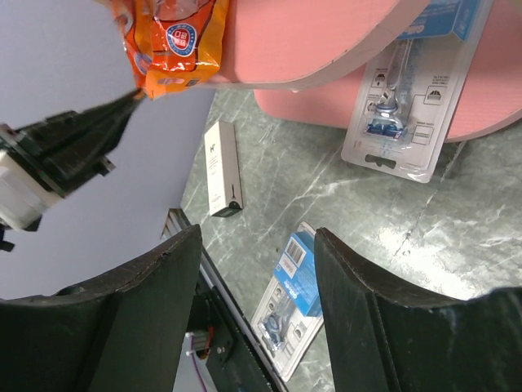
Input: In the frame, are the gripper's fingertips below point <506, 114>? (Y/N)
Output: Y.
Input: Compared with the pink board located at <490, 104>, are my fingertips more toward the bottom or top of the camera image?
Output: Bottom.
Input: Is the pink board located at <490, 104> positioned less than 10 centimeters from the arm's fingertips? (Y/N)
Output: N.
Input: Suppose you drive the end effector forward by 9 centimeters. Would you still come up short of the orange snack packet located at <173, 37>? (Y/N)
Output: Y.
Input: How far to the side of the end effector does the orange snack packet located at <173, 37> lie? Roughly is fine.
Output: Left 6 centimeters.
